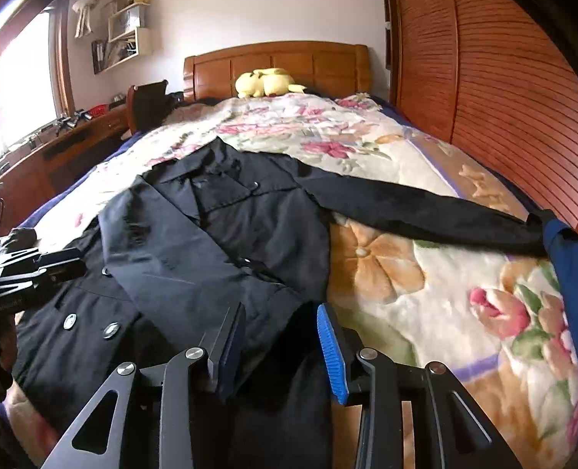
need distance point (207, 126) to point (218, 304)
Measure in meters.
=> roughly 1.137 m
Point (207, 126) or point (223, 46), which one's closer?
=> Point (207, 126).
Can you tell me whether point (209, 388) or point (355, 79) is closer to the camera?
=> Point (209, 388), by the look of it.
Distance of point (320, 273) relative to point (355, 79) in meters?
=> That's roughly 1.857 m.
